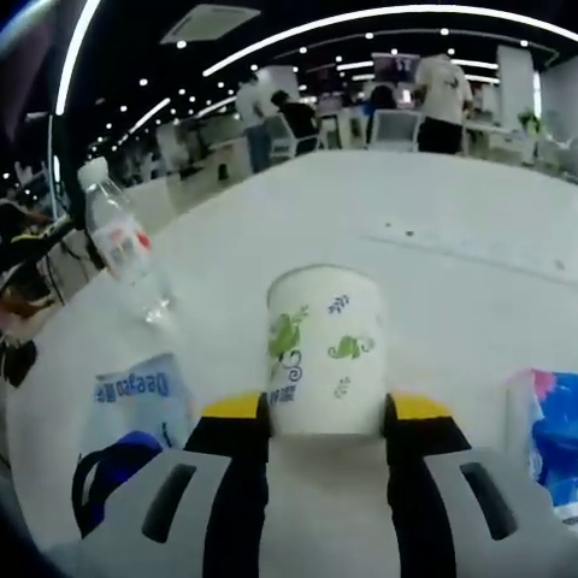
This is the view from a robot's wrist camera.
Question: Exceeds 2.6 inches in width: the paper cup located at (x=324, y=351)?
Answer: No

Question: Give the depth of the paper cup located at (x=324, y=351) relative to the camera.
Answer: About 10.0 centimetres from the camera.

